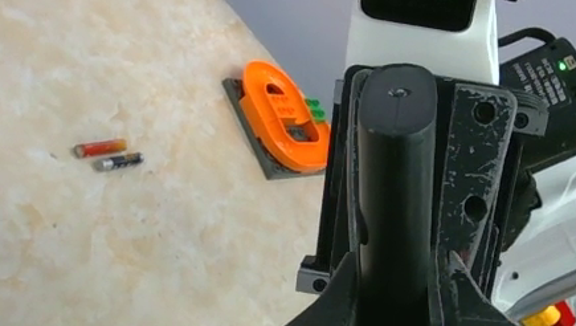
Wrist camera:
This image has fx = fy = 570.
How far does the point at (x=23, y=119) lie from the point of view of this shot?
48.3 cm
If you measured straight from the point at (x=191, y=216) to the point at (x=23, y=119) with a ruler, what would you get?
15.2 cm
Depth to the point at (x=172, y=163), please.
56.6 cm
